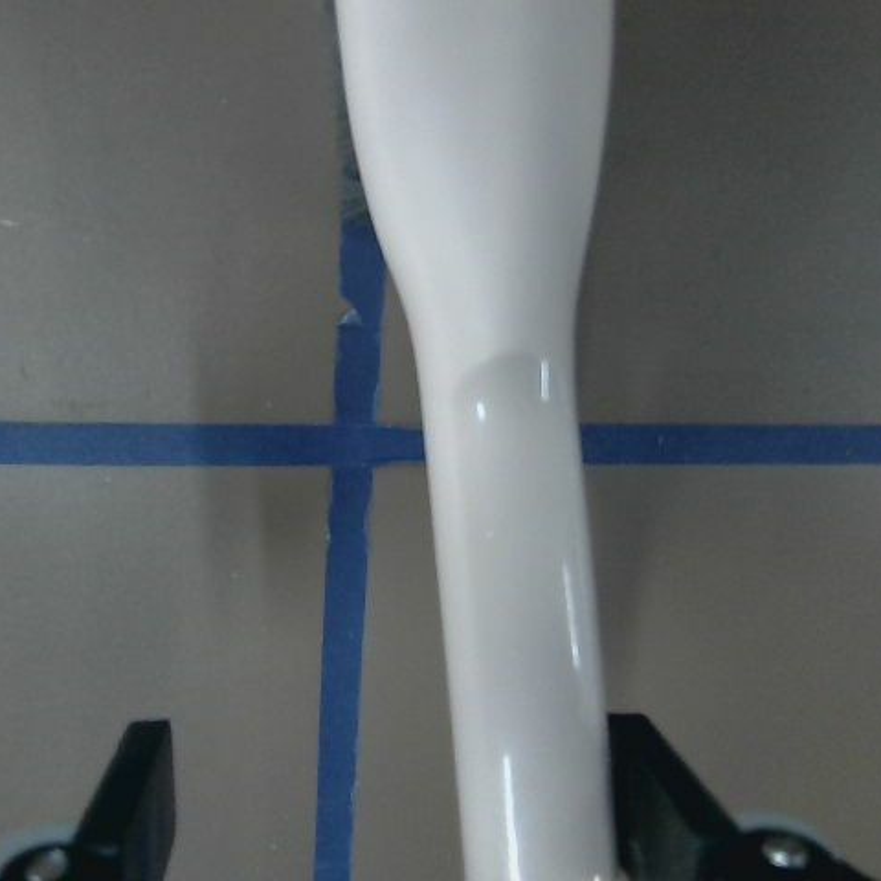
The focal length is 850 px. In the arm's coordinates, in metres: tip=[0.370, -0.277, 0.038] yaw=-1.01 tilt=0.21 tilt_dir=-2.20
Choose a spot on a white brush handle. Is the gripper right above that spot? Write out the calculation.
White brush handle: pixel (478, 96)
Going straight down, the gripper lands at: (356, 630)
Offset right in the picture: about 0.011 m
Offset up in the picture: about 0.115 m
Picture right, in the arm's axes = (cos(yaw), sin(yaw)) = (cos(-1.01), sin(-1.01)) = (0.532, -0.847)
Picture up, in the arm's axes = (-sin(yaw), cos(yaw)) = (0.847, 0.532)
Move = offset right * picture right + offset up * picture up = 0.011 * (0.532, -0.847) + 0.115 * (0.847, 0.532) = (0.103, 0.052) m
Target = tip + move = (0.370, -0.277) + (0.103, 0.052) = (0.473, -0.225) m
Length of the move = sqrt(0.103^2 + 0.052^2) = 0.115 m
Lined up (within 0.02 m)? 0.115 >= 0.02, so no
